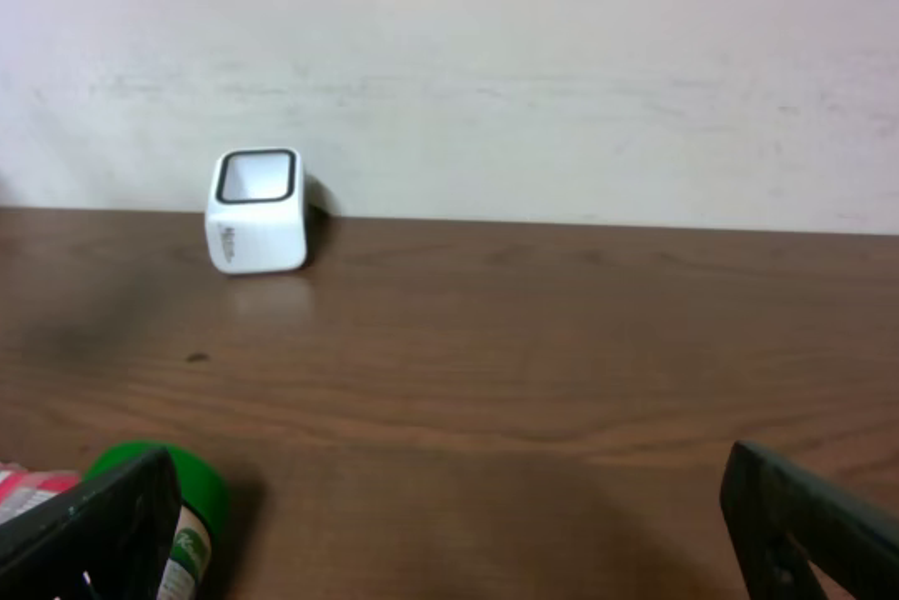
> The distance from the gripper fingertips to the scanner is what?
434 mm.
